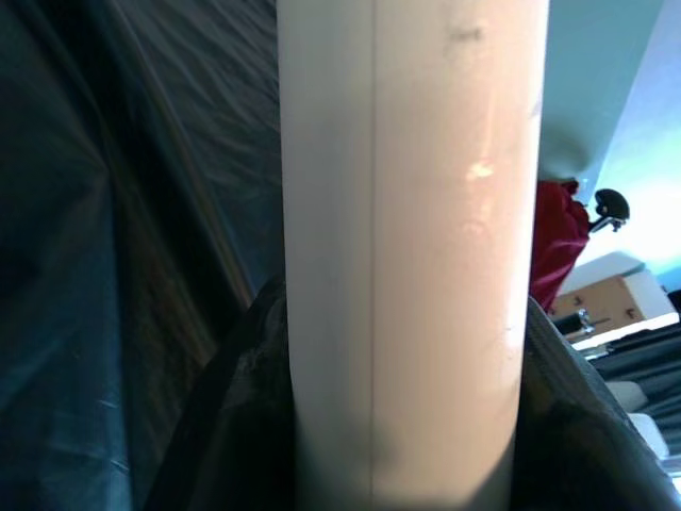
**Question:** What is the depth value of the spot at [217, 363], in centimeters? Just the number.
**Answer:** 6.1

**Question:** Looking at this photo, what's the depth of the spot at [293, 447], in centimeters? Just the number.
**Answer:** 6.2

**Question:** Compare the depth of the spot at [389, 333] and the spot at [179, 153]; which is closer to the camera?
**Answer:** spot at [389, 333]

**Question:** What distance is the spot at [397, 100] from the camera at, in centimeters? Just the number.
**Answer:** 5.3

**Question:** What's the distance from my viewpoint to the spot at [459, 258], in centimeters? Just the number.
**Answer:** 5.4

